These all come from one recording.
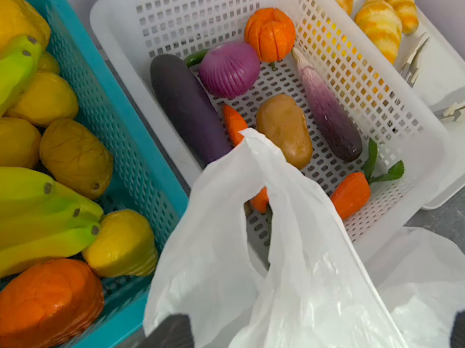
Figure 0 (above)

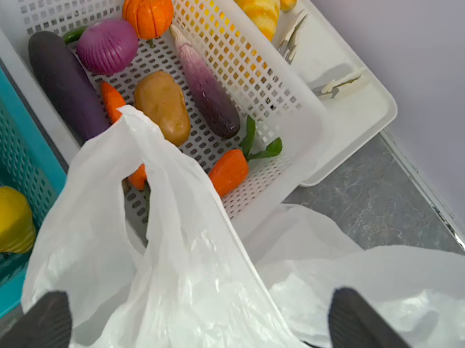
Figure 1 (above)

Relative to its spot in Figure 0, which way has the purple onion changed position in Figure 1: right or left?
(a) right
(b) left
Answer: b
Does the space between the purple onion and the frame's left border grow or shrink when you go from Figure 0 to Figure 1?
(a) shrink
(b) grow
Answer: a
